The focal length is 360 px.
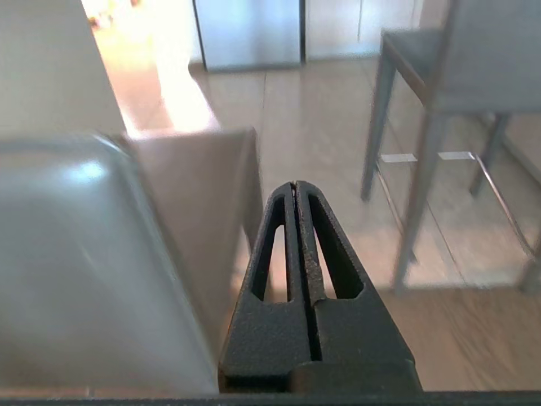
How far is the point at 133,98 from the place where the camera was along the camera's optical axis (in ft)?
7.25

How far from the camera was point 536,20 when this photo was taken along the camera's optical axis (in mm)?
589

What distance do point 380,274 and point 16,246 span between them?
1.04m

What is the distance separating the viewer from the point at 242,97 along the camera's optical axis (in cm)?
211.4

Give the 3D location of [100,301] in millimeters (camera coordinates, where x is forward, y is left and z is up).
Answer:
(221, 104, -60)

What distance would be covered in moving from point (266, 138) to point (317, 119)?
300 millimetres

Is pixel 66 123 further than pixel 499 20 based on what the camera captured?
Yes

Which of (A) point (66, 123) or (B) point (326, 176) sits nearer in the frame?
(A) point (66, 123)

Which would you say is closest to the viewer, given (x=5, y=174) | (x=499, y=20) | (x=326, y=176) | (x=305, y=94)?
(x=5, y=174)

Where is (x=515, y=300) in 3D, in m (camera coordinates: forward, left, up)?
(0.999, -0.673, -0.267)

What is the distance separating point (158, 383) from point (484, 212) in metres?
1.28

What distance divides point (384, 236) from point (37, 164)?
1.17 m

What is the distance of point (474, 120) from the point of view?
1.75 meters

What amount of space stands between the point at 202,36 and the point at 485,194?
187.3cm

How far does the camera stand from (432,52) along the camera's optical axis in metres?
0.85

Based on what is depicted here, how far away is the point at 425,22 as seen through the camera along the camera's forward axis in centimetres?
222.7

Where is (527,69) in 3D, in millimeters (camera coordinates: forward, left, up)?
(637, -448, 234)

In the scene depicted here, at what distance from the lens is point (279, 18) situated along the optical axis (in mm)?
2216

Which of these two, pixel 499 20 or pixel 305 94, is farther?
pixel 305 94

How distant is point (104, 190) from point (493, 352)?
1028mm

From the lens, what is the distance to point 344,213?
51.50 inches

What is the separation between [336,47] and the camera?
243.4 cm

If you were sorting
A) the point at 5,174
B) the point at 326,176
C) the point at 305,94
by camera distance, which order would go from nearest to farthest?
the point at 5,174
the point at 326,176
the point at 305,94
